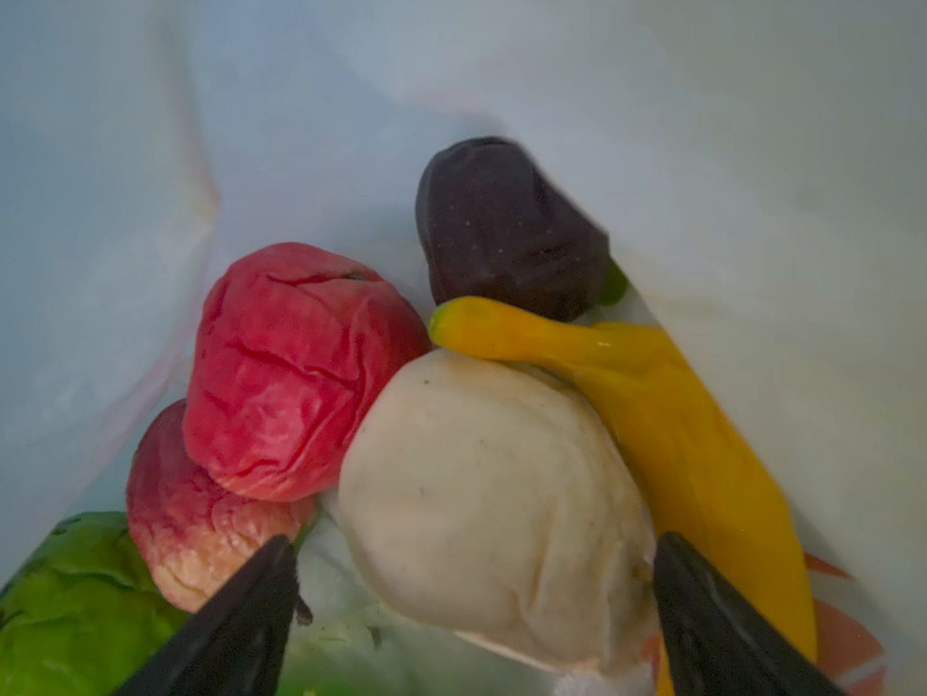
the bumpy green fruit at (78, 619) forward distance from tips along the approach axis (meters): 0.018
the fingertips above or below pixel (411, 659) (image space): above
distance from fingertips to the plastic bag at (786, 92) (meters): 0.164
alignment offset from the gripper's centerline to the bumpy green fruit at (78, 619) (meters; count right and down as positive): [-0.119, 0.053]
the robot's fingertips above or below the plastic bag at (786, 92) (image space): below
